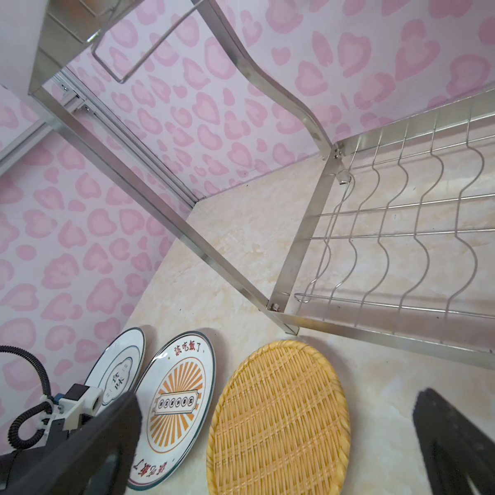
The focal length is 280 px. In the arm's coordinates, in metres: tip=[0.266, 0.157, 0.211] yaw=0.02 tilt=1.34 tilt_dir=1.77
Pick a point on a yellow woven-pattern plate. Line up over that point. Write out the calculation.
Yellow woven-pattern plate: pixel (278, 435)
Spot straight below the gripper: (436, 494)
Error right in the image ≈ -0.138 m
Error up in the image ≈ 0.054 m
Image right, in the arm's axes = (cos(yaw), sin(yaw)) = (cos(0.02), sin(0.02)) = (1.000, 0.020)
Image up, in the arm's axes = (-sin(yaw), cos(yaw)) = (-0.020, 1.000)
Move = error right × image right + error up × image up = -0.138 × (1.000, 0.020) + 0.054 × (-0.020, 1.000) = (-0.139, 0.051) m
Goal = tip + move = (0.266, 0.157) + (-0.139, 0.051) = (0.127, 0.208) m
Length of the move = √((-0.139)² + 0.051²) = 0.148 m
Lined up to begin with (within 0.02 m)? 0.148 ≥ 0.02, so no
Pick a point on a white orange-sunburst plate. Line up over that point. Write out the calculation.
White orange-sunburst plate: pixel (176, 384)
Spot straight below the gripper: (436, 494)
Error right in the image ≈ -0.342 m
Error up in the image ≈ 0.151 m
Image right, in the arm's axes = (cos(yaw), sin(yaw)) = (cos(0.02), sin(0.02)) = (1.000, 0.020)
Image up, in the arm's axes = (-sin(yaw), cos(yaw)) = (-0.020, 1.000)
Move = error right × image right + error up × image up = -0.342 × (1.000, 0.020) + 0.151 × (-0.020, 1.000) = (-0.345, 0.144) m
Goal = tip + move = (0.266, 0.157) + (-0.345, 0.144) = (-0.079, 0.301) m
Length of the move = √((-0.345)² + 0.144²) = 0.374 m
Lined up to begin with (within 0.02 m)? 0.374 ≥ 0.02, so no
